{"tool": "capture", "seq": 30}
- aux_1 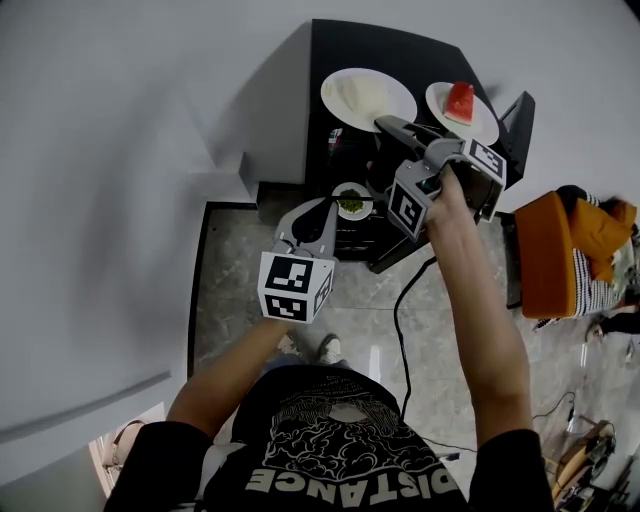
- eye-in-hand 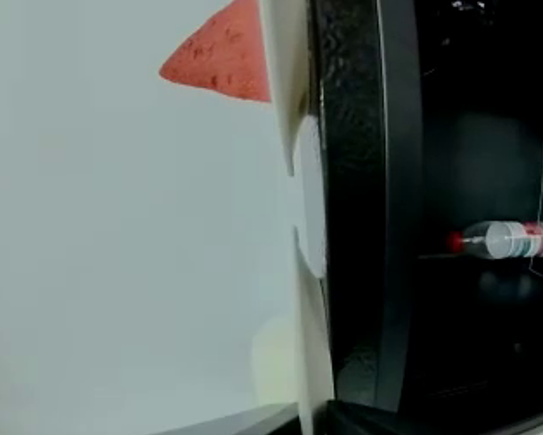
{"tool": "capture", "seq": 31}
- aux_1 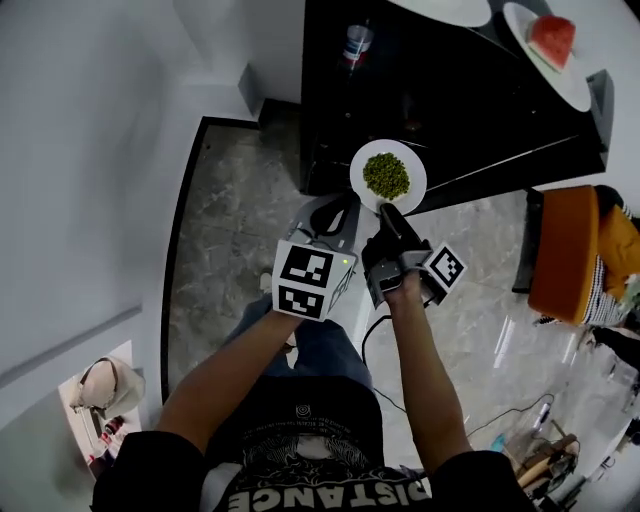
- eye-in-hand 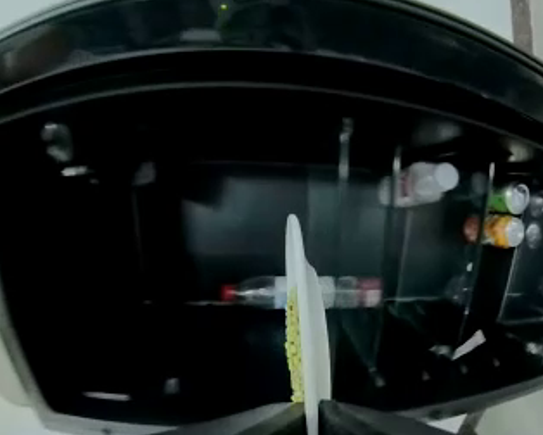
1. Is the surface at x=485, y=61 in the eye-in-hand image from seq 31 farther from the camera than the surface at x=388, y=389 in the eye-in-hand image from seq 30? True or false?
True.
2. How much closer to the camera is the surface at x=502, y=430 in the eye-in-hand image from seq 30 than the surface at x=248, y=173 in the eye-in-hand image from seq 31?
404 mm.
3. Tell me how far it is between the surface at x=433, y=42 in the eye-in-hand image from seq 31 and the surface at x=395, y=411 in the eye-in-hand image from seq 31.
348 mm.
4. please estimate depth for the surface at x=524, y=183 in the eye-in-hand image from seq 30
337 mm.
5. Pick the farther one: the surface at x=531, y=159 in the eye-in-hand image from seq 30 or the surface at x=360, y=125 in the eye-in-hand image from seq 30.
The surface at x=531, y=159 in the eye-in-hand image from seq 30.
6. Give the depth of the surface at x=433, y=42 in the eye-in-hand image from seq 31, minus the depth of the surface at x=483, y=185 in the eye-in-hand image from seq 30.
-211 mm.
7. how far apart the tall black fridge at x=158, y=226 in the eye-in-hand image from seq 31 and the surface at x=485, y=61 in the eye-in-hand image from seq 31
534 mm.
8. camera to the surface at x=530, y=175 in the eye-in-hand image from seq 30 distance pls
333 mm.
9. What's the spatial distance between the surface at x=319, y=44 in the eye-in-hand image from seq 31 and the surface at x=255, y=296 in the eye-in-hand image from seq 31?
418 mm.
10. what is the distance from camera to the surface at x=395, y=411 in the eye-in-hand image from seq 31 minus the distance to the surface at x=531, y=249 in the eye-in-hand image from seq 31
-150 mm.
